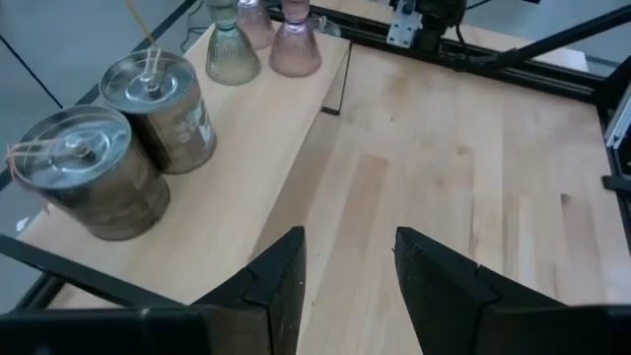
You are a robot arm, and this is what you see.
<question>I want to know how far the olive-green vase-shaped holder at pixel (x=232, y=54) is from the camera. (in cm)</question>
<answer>37.6 cm.</answer>
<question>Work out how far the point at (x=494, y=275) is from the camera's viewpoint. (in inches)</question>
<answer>2.7 in.</answer>
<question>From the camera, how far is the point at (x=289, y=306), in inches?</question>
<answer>3.0 in.</answer>
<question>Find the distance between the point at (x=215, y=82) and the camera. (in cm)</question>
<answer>39.3 cm.</answer>
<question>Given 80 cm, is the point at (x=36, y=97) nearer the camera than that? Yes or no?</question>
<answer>No.</answer>
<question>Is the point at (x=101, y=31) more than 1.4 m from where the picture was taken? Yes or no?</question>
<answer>Yes.</answer>
